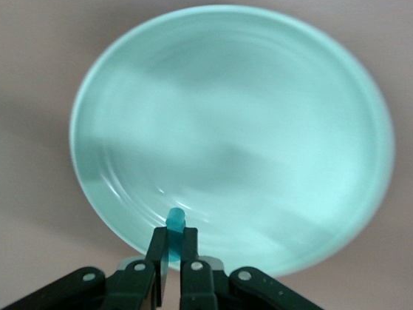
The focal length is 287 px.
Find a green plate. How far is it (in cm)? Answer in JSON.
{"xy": [250, 103], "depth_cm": 17.9}
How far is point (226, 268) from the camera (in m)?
0.22
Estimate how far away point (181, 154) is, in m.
0.20
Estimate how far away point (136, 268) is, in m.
0.12
